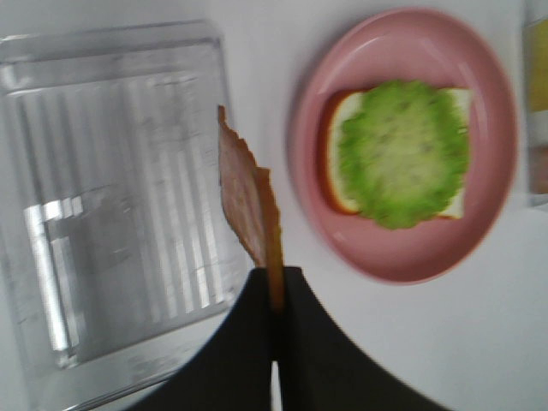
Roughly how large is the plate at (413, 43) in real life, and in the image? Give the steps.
Physical size ≈ 20.7 cm
Edges: (346, 260), (464, 25)
Size in pixels = √((464 - 346)² + (260 - 25)²) = 263 px
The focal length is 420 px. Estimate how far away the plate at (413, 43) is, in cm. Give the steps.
Depth = focal length × physical size / size in pixels = 420 × 20.7 / 263 = 33.1 cm
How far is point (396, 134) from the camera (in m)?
0.33
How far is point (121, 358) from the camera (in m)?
0.29
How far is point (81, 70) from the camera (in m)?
0.27
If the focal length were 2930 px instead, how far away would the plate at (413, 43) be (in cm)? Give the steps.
Depth = focal length × physical size / size in pixels = 2930 × 20.7 / 263 = 230.6 cm
